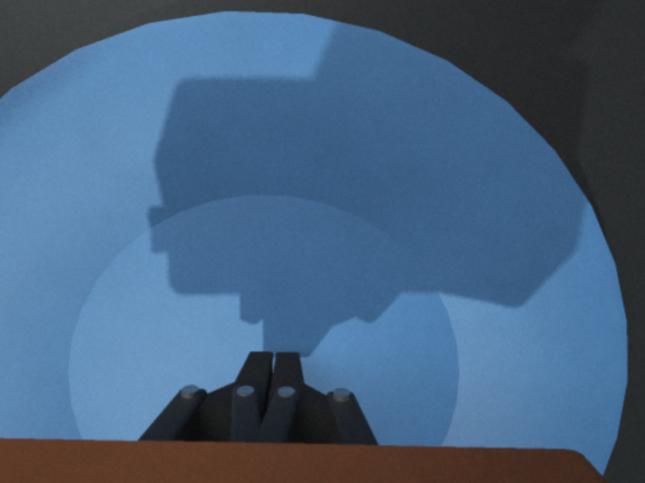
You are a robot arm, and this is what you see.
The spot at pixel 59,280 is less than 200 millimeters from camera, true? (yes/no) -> Yes.
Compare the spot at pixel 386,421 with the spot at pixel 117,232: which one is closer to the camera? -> spot at pixel 117,232
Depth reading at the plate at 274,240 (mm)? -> 157
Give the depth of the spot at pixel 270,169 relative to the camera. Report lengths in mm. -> 149
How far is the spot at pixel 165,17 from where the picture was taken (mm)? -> 144
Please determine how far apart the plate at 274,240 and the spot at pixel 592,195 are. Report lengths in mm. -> 117
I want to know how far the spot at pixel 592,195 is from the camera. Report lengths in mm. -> 165
